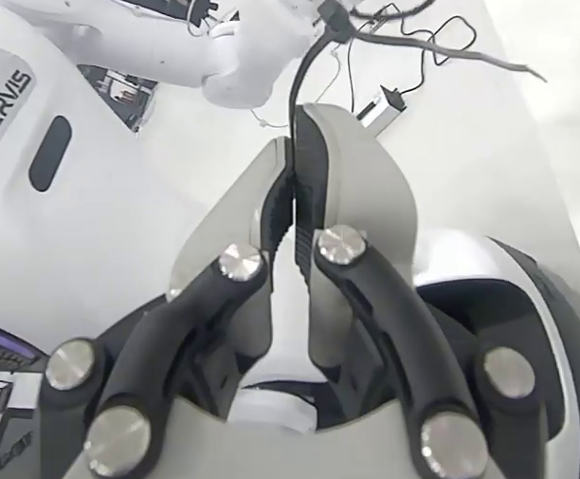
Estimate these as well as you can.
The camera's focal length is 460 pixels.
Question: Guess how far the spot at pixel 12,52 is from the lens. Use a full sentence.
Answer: The spot at pixel 12,52 is at a depth of 333 millimeters.

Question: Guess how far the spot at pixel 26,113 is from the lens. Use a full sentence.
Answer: The spot at pixel 26,113 is at a depth of 324 millimeters.

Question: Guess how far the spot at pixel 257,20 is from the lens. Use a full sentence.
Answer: The spot at pixel 257,20 is at a depth of 418 millimeters.

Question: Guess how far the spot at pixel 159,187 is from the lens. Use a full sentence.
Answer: The spot at pixel 159,187 is at a depth of 487 millimeters.

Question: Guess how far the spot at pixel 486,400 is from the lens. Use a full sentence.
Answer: The spot at pixel 486,400 is at a depth of 76 millimeters.

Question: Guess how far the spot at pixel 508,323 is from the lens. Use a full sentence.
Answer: The spot at pixel 508,323 is at a depth of 845 millimeters.

